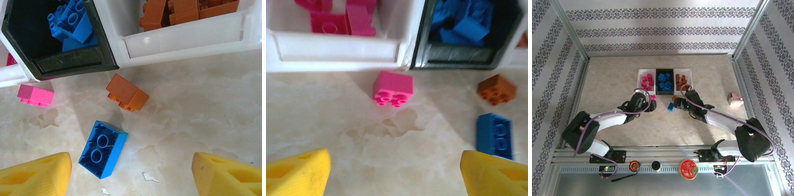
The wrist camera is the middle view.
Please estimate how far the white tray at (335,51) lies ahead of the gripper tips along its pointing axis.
Approximately 60 mm.
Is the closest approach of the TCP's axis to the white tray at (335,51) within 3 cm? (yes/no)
No
